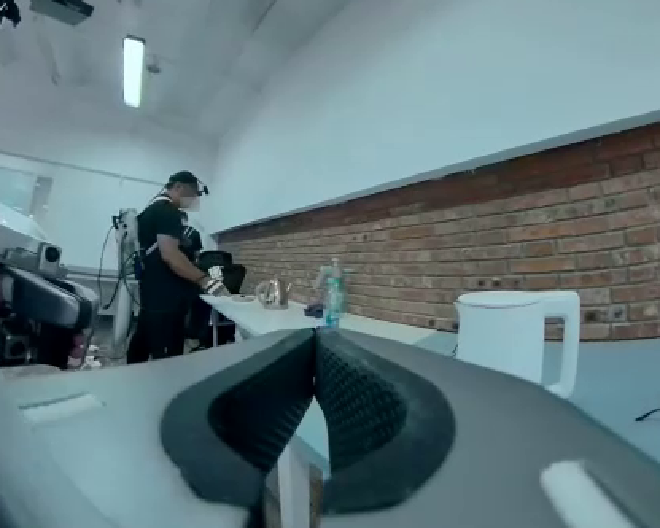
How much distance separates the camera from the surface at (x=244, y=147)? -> The surface at (x=244, y=147) sits about 255 centimeters away.
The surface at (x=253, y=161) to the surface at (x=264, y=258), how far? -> The distance is about 103 centimeters.
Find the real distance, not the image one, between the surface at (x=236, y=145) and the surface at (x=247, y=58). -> ~120 centimeters
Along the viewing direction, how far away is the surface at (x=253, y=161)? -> The depth is 228 centimeters.
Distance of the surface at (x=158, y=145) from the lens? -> Maybe 296 centimeters.
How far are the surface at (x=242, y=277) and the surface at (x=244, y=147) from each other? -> I'd say 161 centimeters.
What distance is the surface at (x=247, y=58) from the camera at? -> It's roughly 182 centimeters from the lens.
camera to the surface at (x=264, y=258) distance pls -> It's roughly 229 centimeters from the lens.
